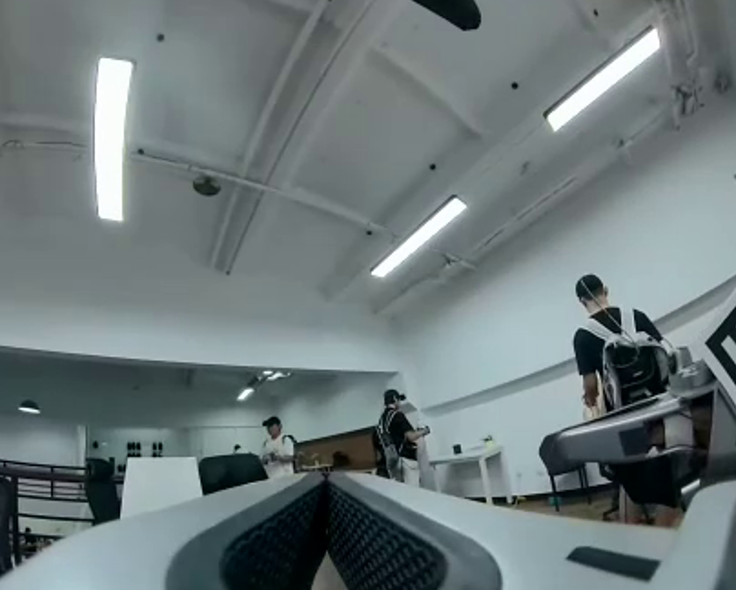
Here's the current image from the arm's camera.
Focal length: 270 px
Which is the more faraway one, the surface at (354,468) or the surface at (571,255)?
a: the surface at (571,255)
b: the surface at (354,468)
b

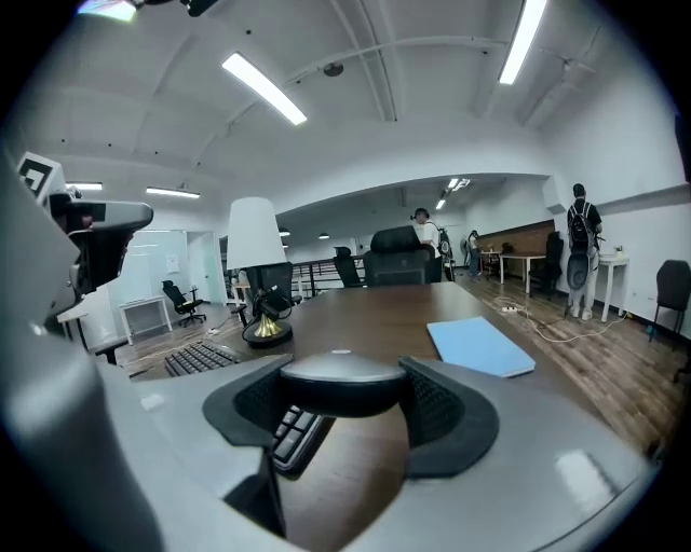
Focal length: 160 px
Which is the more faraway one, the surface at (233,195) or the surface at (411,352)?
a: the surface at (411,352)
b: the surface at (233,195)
b

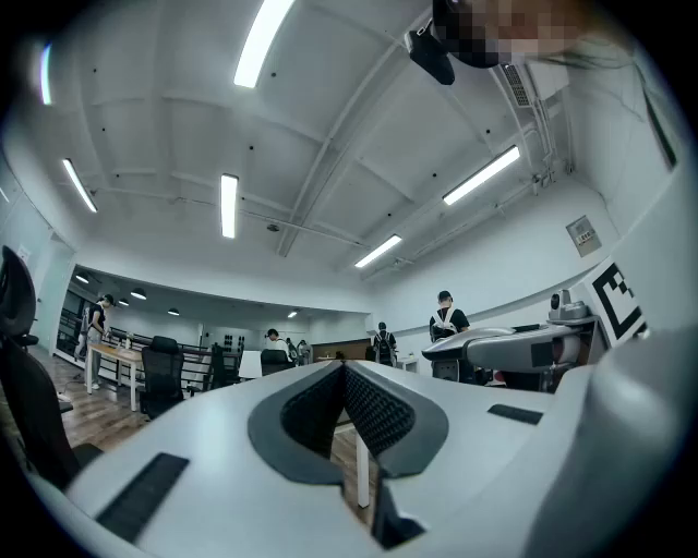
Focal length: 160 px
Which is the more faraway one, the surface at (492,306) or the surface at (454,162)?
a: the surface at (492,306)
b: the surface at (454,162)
a

